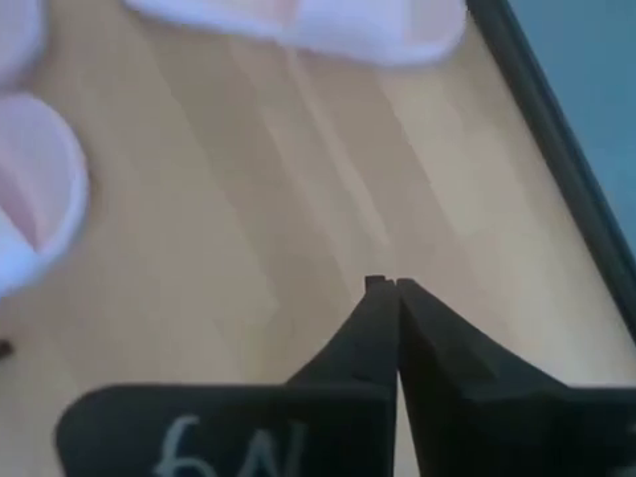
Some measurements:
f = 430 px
Prompt: Along the direction of approach, how far does the pale pink slide @ (384,32) lie ahead of the tips?
Response: approximately 238mm

Prompt: Is my end effector aligned on the pale pink slide @ (384,32) inside 40mm?
Response: no

